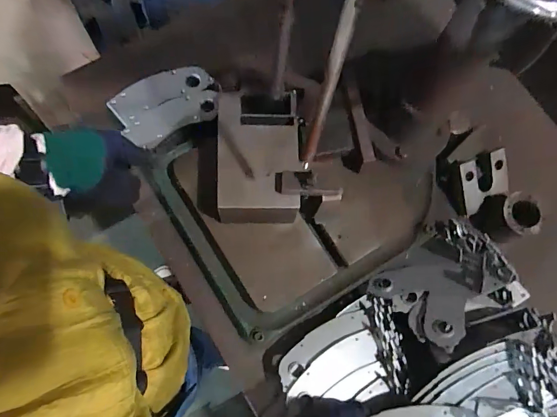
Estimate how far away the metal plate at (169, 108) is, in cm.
63.0
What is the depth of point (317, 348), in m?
0.582
